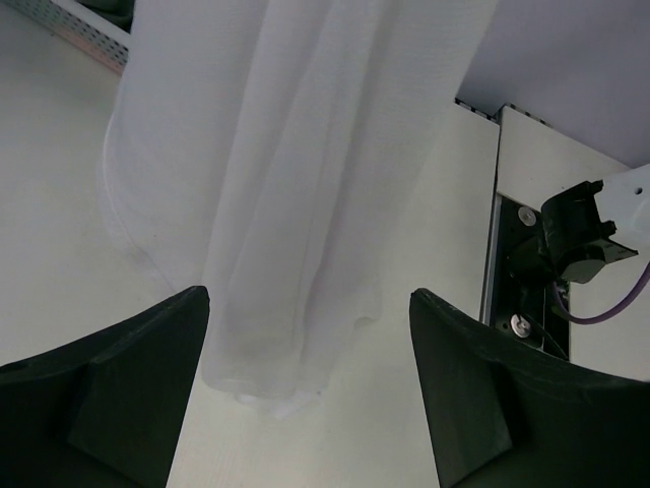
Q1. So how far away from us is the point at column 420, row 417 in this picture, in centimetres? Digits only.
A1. 40.0

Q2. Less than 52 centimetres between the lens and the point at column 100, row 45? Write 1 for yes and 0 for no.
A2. 1

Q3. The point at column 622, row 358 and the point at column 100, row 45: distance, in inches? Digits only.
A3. 28.2

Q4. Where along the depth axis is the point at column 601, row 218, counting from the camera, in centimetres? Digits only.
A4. 37.6

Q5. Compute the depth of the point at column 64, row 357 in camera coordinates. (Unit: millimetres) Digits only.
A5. 81

